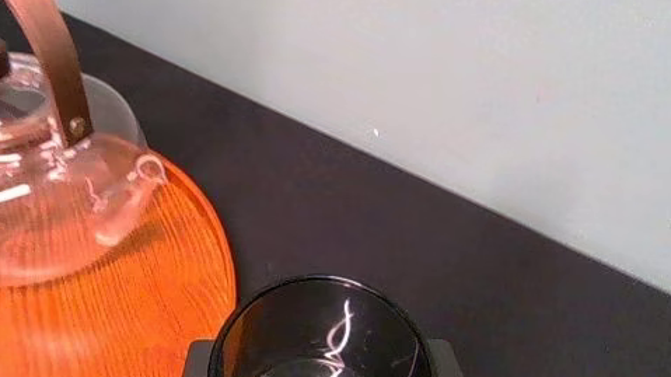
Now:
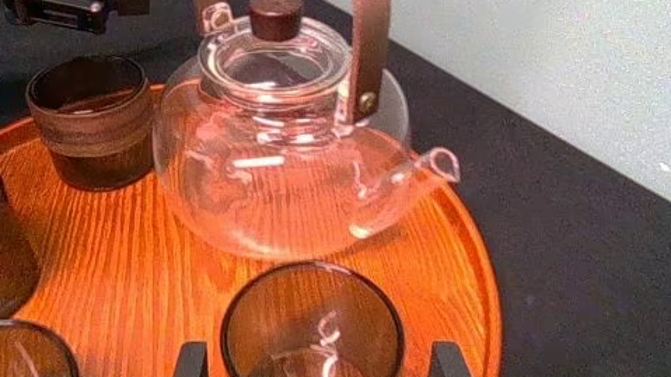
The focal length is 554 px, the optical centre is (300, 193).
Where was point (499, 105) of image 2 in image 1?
[245, 100]
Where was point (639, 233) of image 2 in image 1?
[357, 191]
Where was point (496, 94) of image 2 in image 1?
[242, 90]
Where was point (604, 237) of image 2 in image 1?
[330, 200]
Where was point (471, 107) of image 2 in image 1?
[220, 105]
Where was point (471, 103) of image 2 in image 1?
[220, 101]
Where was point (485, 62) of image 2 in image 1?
[227, 63]
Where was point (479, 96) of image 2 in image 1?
[228, 93]
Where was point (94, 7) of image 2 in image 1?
out of view
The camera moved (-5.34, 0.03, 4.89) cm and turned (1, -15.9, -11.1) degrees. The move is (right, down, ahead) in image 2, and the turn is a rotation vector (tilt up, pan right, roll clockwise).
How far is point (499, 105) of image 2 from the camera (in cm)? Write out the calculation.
Same point in image 1: (245, 100)
Lens distortion: small
Corrected for the turn = (245, 100) rotated by (-1, 15.9, 11.1) degrees = (417, 115)
Parallax in x = 417 − 499 = -82 px
Pixels from centre = 417 − 300 = 117 px
Depth = (focal length × move right − pixels from centre × move ahead) ÷ parallax = (554 × (-5.34) − 117 × 4.89) ÷ (-82) = (-2958.36 − 572.13) ÷ (-82) = -3530.49 ÷ (-82) = 43.1 cm
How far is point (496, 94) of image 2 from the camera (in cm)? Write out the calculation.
Same point in image 1: (242, 90)
Lens distortion: small
Corrected for the turn = (242, 90) rotated by (-1, 15.9, 11.1) degrees = (416, 104)
Parallax in x = 416 − 496 = -80 px
Pixels from centre = 416 − 300 = 116 px
Depth = (focal length × move right − pixels from centre × move ahead) ÷ parallax = (554 × (-5.34) − 116 × 4.89) ÷ (-80) = (-2958.36 − 567.24) ÷ (-80) = -3525.6 ÷ (-80) = 44.1 cm
